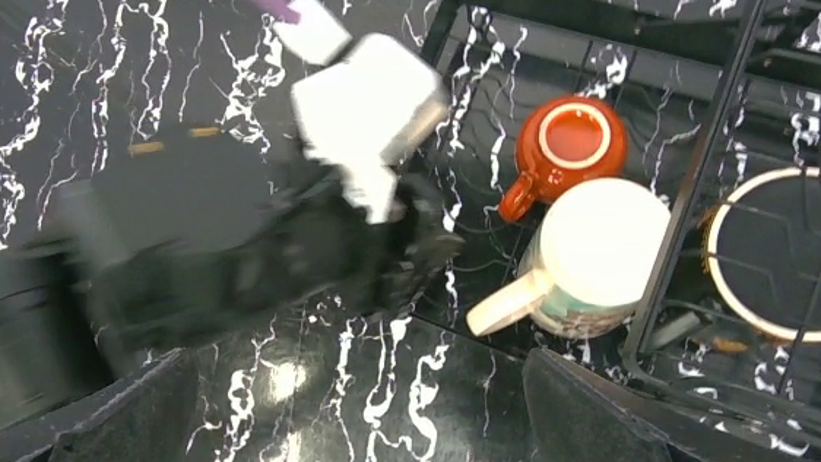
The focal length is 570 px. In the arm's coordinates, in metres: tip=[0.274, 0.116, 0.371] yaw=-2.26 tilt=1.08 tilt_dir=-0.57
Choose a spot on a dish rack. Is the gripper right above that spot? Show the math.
Dish rack: at (716, 98)
Going straight down, the gripper lands at: (460, 388)
Error right in the picture: about 0.133 m
Error up in the picture: about 0.117 m
Picture right, in the arm's axes = (cos(yaw), sin(yaw)) = (cos(-2.26), sin(-2.26)) = (-0.636, -0.772)
Picture up, in the arm's axes = (-sin(yaw), cos(yaw)) = (0.772, -0.636)
Move = error right * picture right + error up * picture up = 0.133 * (-0.636, -0.772) + 0.117 * (0.772, -0.636) = (0.006, -0.177) m
Goal = tip + move = (0.274, 0.116) + (0.006, -0.177) = (0.280, -0.061) m
Distance to move = sqrt(0.006^2 + (-0.177)^2) = 0.177 m
Lined up (within 0.02 m)? 0.177 >= 0.02, so no
